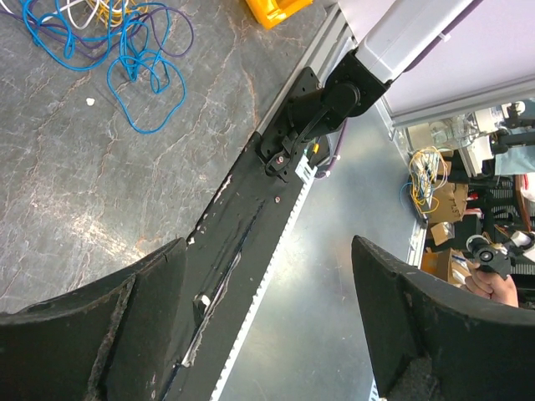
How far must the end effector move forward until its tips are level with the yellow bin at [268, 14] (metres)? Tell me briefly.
0.370 m more.

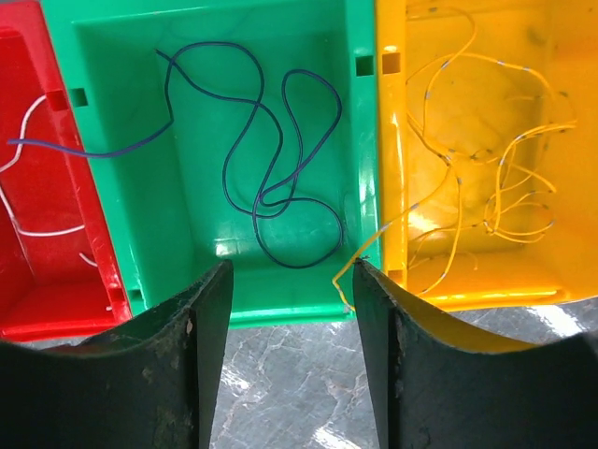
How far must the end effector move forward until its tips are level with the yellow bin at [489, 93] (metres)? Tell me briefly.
0.107 m more.

